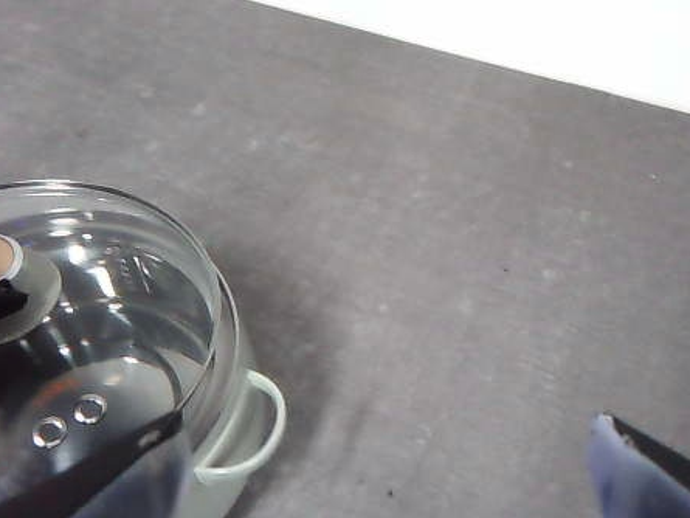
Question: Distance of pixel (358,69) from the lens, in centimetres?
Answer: 81.5 cm

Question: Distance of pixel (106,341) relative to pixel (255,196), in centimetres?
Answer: 21.6 cm

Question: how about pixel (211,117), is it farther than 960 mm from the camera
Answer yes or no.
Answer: no

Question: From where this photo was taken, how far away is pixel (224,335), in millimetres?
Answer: 452 mm

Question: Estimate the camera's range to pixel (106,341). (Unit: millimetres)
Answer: 549 mm

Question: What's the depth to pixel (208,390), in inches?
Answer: 16.9 in

